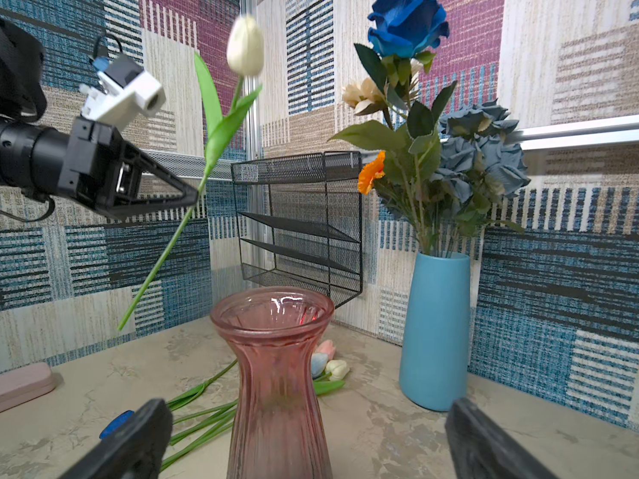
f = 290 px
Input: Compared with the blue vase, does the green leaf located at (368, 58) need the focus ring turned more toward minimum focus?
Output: yes
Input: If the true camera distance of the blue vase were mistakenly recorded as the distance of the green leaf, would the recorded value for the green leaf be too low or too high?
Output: too high
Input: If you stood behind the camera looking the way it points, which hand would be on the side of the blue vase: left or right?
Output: right
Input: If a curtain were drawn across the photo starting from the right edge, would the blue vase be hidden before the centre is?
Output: yes
